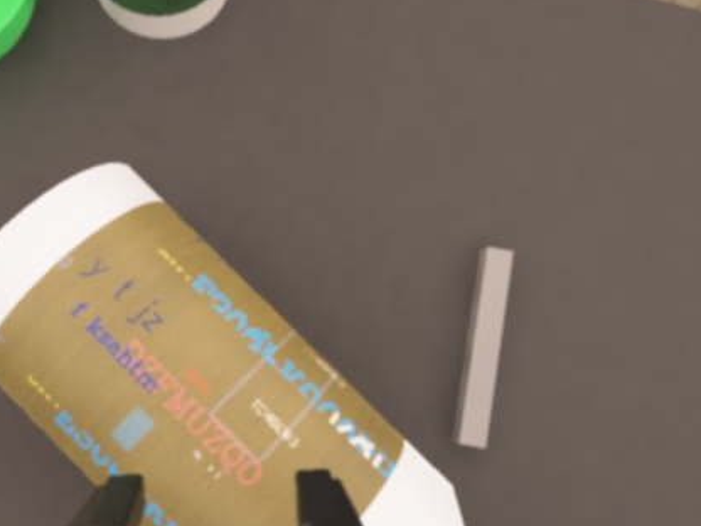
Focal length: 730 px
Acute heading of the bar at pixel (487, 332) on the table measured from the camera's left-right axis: 80°
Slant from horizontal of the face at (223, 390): 13°
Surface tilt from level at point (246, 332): 41°
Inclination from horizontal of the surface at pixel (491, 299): 0°
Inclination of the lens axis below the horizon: 76°
